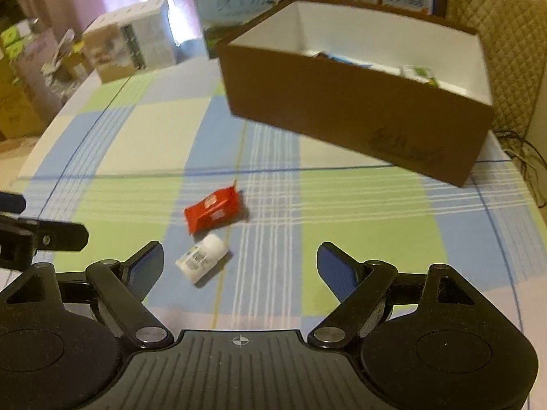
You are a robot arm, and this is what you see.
Q1. Suppose the brown cardboard box at pixel (429, 130) and the red packet at pixel (219, 205) traded containers that were each made to measure. Which would end up not fitting, the brown cardboard box at pixel (429, 130) or the red packet at pixel (219, 205)?
A1. the brown cardboard box

Q2. Suppose the picture is shown in a mirror. Does the brown cardboard box at pixel (429, 130) then appear on the right?
A2. no

Q3. Would the gripper need to open wider for the red packet at pixel (219, 205) than for the brown cardboard box at pixel (429, 130)?
A3. no

Q4. If the brown cardboard box at pixel (429, 130) swapped spots with whatever lies at the centre of the frame, would the brown cardboard box at pixel (429, 130) head left or right?
A4. left

